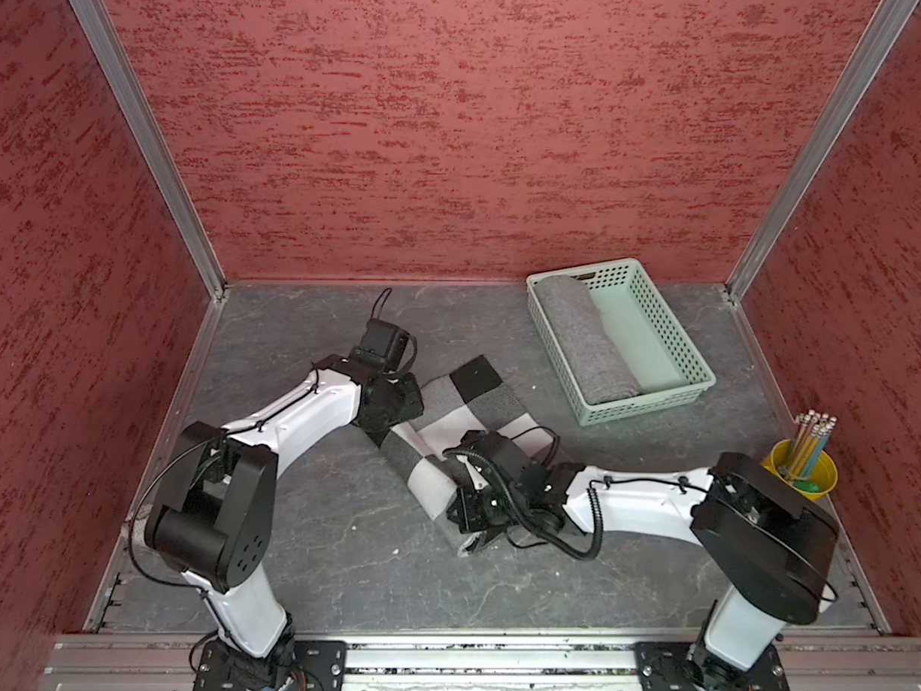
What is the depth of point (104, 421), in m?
0.88
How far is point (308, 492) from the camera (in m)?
0.92
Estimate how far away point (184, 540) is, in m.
0.48
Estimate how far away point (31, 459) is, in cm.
72.5
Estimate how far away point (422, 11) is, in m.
0.81
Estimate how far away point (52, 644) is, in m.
0.77
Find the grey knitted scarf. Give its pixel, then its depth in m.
(571, 304), 1.088 m
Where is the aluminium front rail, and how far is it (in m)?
(161, 671), 0.769 m
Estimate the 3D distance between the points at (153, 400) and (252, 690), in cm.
56.1
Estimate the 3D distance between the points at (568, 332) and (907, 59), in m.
0.65
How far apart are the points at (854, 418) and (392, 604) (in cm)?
81.5
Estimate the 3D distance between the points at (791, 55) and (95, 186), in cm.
112.4
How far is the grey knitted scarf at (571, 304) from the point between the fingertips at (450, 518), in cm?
47.8
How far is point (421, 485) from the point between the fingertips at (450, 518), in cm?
7.0
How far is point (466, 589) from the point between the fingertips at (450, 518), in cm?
10.6
